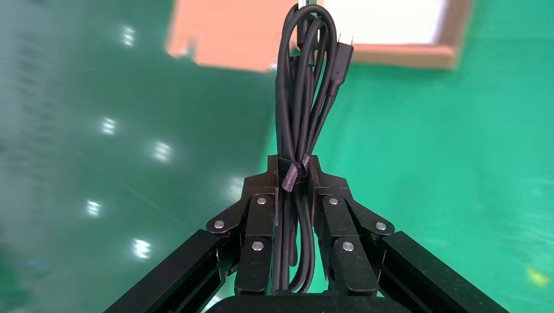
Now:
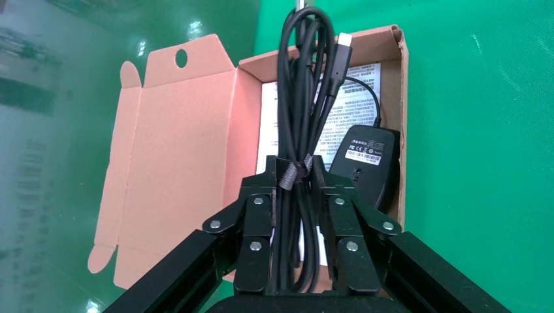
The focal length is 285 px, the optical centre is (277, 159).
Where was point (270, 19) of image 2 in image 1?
out of view
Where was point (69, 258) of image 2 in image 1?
[128, 72]
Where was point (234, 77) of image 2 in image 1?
out of view
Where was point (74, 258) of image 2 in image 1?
[133, 71]
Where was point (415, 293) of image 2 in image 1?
on the gripper
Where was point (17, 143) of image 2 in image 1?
out of view
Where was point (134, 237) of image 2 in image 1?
[209, 26]
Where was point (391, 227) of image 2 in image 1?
on the gripper
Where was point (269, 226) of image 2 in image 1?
on the gripper
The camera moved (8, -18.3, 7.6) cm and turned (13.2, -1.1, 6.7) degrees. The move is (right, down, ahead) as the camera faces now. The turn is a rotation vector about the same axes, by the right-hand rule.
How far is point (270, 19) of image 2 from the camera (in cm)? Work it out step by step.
Same point in image 1: out of view, so can't triangulate
Depth ≈ 35.1 cm
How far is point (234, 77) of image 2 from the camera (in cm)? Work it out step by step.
Same point in image 1: out of view, so can't triangulate
Depth ≈ 31.0 cm
